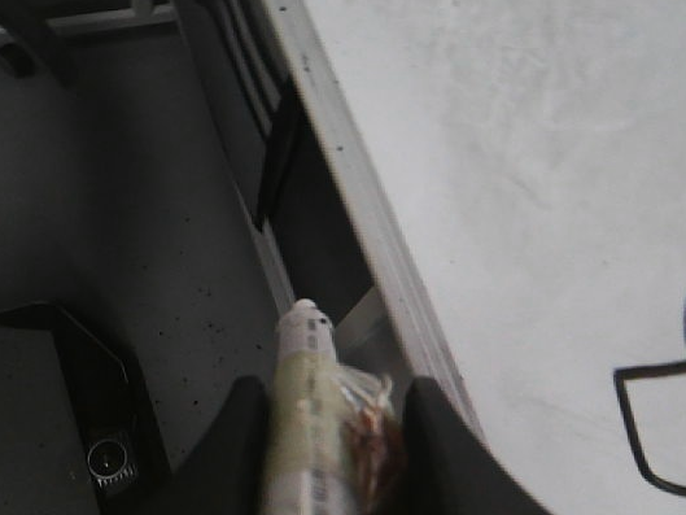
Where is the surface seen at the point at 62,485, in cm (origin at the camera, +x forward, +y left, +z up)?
(73.7, 32.4, -26.4)

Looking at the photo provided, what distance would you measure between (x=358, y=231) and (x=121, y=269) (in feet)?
3.031

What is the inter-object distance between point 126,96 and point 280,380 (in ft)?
3.938

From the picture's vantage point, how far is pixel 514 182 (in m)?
0.247

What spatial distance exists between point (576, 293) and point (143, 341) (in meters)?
0.953

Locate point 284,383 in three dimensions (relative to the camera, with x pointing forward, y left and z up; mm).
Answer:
(116, 11, -23)

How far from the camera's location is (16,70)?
3.865ft

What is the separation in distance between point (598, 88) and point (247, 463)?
7.80 inches

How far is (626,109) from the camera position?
0.225m

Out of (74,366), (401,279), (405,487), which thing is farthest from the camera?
(74,366)

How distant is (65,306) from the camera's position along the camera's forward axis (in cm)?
106.8

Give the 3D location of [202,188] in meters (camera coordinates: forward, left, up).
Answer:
(1.167, 0.259, 0.127)

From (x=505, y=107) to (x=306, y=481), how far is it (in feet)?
0.645

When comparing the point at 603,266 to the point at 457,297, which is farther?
the point at 457,297

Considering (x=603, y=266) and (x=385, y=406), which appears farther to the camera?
(x=603, y=266)

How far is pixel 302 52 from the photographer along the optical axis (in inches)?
11.89

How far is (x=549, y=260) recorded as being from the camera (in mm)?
239

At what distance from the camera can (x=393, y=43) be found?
0.278 metres

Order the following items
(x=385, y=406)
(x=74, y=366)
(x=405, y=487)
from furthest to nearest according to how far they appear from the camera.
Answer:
(x=74, y=366) > (x=385, y=406) > (x=405, y=487)

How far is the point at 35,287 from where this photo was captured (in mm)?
1079

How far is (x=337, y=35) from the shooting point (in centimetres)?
29.5

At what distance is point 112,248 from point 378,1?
3.096 ft

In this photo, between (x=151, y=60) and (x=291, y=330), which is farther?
(x=151, y=60)
